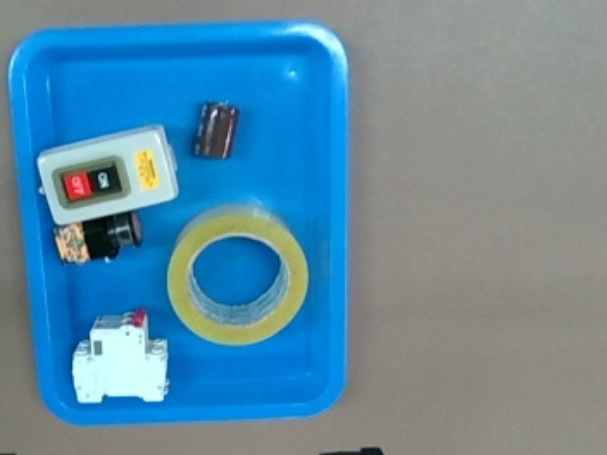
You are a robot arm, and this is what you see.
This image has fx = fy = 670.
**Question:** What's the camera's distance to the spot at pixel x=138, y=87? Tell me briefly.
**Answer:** Roughly 53.4 cm.

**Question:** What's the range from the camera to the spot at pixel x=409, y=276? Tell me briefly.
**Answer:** About 60.5 cm.

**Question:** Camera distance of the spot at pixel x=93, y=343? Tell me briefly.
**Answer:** Around 53.8 cm.

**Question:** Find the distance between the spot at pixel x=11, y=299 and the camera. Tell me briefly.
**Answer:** About 55.6 cm.

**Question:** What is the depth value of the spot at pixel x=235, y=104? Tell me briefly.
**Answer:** Approximately 54.9 cm.

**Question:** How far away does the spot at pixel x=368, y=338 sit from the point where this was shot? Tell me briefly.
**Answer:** Roughly 61.3 cm from the viewpoint.

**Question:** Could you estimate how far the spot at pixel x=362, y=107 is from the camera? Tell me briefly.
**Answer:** The spot at pixel x=362, y=107 sits about 56.7 cm away.

